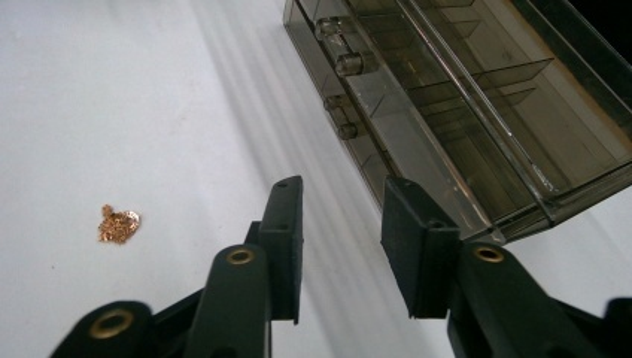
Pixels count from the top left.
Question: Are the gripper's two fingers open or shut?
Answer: Open

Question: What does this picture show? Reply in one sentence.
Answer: A black two-fingered gripper is over a white surface, with a small shiny copper-coloured chain-like heap on the left and a smoky see-through organizer with drawers on the right.

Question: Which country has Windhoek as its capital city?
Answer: Namibia

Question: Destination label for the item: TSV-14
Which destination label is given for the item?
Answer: TSV-14

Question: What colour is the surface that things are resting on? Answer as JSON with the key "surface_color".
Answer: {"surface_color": "white"}

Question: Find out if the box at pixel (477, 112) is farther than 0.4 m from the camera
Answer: no

